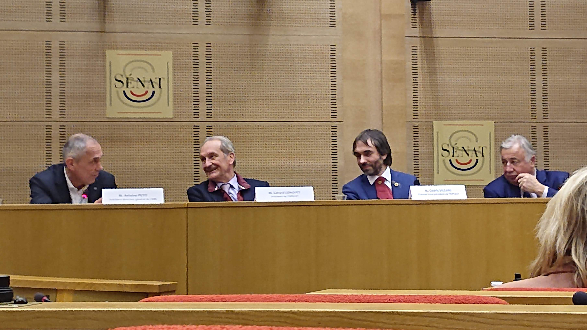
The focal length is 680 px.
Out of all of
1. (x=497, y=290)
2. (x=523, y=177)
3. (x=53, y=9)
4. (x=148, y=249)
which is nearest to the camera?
(x=497, y=290)

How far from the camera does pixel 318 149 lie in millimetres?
6738

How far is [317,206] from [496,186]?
2.06 m

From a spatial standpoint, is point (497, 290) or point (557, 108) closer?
point (497, 290)

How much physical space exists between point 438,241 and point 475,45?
11.7 feet

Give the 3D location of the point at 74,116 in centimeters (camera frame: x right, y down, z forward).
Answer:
(-210, -47, 653)

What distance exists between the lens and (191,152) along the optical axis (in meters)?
6.61

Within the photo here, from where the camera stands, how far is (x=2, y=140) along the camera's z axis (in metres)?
6.46

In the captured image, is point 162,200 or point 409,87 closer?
point 162,200

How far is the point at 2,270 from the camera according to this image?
3775mm

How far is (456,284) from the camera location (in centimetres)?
387

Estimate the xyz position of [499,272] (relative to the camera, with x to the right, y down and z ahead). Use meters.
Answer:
(1.17, 0.62, 3.89)

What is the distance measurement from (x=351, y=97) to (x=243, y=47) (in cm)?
118

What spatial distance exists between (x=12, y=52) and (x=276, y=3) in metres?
2.59

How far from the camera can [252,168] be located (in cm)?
671

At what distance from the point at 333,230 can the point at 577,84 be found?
421 cm

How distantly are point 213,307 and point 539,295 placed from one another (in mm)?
849

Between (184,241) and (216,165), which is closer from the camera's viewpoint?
(184,241)

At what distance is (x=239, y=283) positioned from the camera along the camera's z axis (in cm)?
385

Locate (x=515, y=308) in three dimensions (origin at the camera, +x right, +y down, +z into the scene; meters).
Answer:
(0.28, 0.18, 0.85)

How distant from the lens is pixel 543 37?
22.8 ft

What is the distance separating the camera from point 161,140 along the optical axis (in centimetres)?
661

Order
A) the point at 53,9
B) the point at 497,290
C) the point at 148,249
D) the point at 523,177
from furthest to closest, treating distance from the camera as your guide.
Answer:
the point at 53,9 > the point at 523,177 > the point at 148,249 > the point at 497,290
